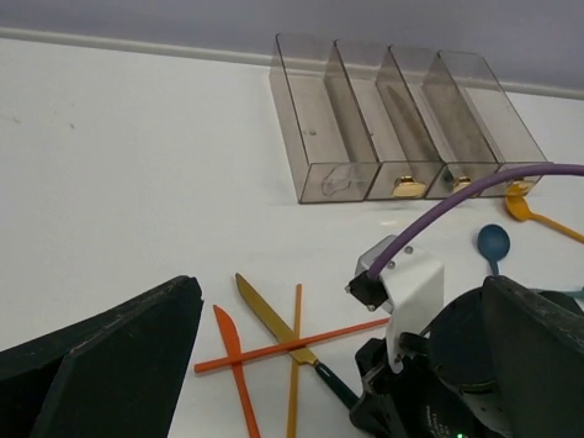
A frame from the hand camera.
Operator: what's the side-to-side gap from the fingers to the blue spoon @ [493, 238]
Answer in metres. Leave out the unit. Positive means right.
Robot: +0.166
Operator: How far apart sideways are the gripper tips and the knife @ [303, 355], and in what direction (metres)? Leave out the unit. Count right as positive.
Robot: -0.043
Operator: Tell me the along-axis distance from the gripper's tips to the knife @ [303, 355]. Answer in metres. Leave out the unit.
Robot: 0.105
Operator: By how much should the gripper move forward to bring its tips level with the blue spoon @ [493, 238] (metres)? Leave out the unit.
Robot: 0.269
